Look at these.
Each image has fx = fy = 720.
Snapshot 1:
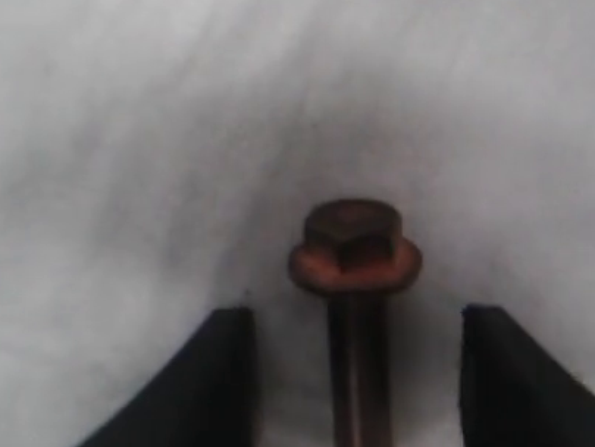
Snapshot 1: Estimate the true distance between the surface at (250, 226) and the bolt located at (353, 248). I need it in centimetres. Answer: 2.1 cm
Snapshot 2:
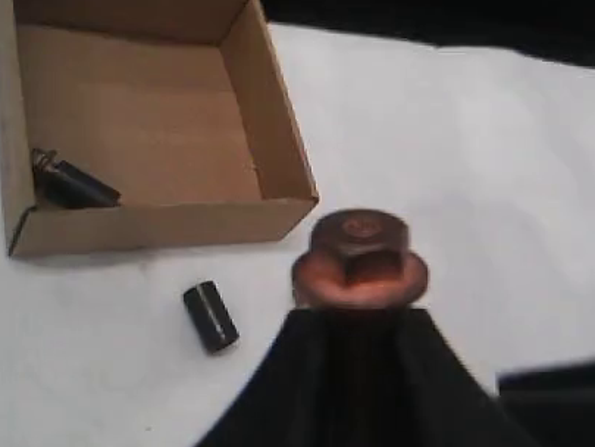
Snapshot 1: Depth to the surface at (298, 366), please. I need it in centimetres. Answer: 13.0 cm
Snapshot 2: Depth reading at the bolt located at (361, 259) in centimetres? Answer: 9.9 cm
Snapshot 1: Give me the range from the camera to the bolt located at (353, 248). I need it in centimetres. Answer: 10.8 cm
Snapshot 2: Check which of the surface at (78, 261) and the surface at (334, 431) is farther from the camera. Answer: the surface at (78, 261)
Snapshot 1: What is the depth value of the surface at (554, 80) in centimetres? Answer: 11.8 cm
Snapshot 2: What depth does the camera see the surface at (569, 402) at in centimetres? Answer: 28.0 cm
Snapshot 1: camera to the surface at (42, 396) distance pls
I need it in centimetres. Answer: 12.7 cm
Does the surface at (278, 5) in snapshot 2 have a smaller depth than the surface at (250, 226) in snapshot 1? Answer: nope
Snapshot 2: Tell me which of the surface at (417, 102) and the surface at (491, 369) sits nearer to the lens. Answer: the surface at (491, 369)
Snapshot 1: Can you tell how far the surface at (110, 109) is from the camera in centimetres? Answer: 11.4 cm
